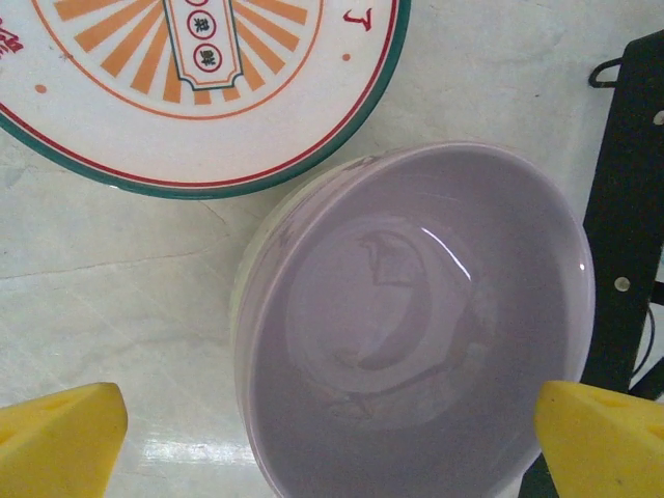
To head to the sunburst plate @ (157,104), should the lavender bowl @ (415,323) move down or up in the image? Up.
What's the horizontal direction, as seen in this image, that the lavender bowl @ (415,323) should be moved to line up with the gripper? Left.
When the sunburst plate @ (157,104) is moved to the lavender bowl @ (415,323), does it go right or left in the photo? Right.
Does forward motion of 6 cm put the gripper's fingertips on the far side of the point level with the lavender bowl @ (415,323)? Nope.
